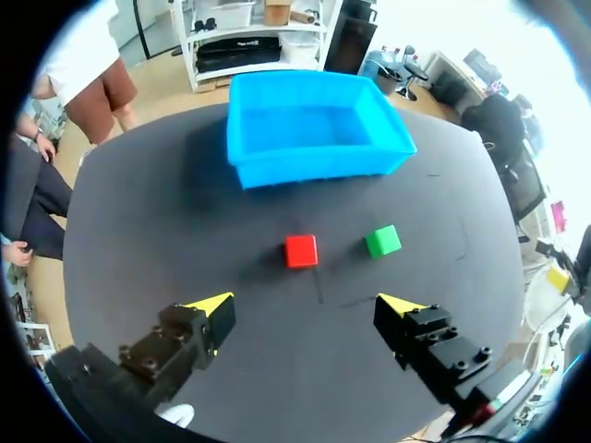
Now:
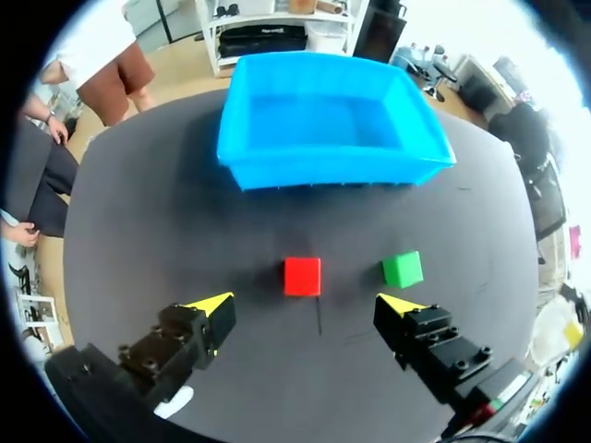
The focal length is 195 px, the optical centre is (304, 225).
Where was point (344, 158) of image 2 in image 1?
[326, 155]
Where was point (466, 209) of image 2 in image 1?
[436, 191]
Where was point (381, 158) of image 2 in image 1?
[355, 152]
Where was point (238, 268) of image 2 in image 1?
[246, 253]
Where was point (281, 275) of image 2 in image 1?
[283, 252]
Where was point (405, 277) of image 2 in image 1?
[386, 246]
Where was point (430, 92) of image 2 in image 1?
[402, 92]
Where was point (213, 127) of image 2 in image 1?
[211, 138]
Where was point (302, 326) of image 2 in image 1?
[305, 298]
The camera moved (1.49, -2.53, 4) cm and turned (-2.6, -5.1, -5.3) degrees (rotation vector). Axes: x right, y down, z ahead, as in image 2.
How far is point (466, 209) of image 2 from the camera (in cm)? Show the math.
Match in image 1: (436, 191)
Lens distortion: too large to triangulate
Depth: about 22.2 cm
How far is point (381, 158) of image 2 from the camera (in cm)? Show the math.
Match in image 1: (355, 152)
Lens distortion: too large to triangulate
Depth: about 14.4 cm
